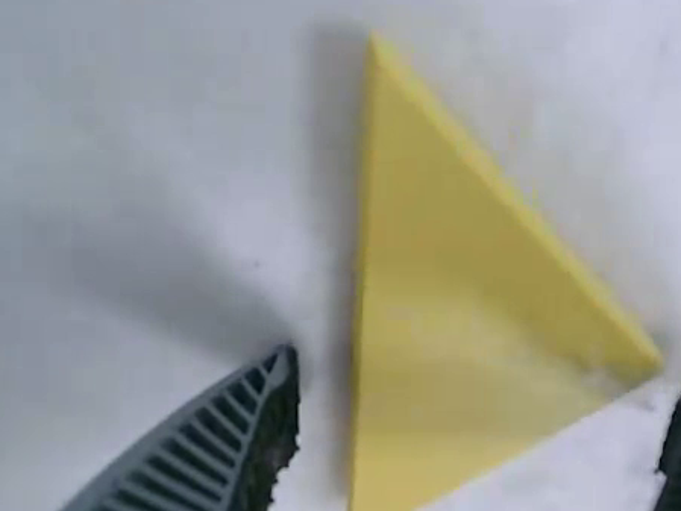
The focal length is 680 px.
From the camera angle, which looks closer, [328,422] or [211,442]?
[211,442]

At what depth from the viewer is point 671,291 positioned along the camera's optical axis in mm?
114

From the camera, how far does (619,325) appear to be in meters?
0.116

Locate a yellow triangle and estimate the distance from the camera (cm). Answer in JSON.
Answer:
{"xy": [475, 323], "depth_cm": 11.3}

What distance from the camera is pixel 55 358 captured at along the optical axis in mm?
123

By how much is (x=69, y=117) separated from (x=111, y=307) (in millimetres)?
34

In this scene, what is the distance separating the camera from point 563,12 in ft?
0.296

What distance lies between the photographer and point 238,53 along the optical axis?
3.67 inches

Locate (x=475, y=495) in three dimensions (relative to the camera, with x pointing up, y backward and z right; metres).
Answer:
(-0.049, -0.142, 0.028)

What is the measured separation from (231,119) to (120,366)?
0.053 metres

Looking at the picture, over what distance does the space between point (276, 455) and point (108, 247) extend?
0.043 m

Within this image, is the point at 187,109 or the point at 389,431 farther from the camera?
the point at 389,431

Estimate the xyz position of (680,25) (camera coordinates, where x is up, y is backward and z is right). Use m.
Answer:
(0.030, -0.091, 0.045)

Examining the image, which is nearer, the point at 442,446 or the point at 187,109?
the point at 187,109

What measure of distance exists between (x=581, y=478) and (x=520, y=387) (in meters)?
0.032

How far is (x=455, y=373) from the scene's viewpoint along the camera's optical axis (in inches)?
4.67

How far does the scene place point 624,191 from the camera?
0.342 feet

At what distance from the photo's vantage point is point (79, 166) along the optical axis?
10.2cm
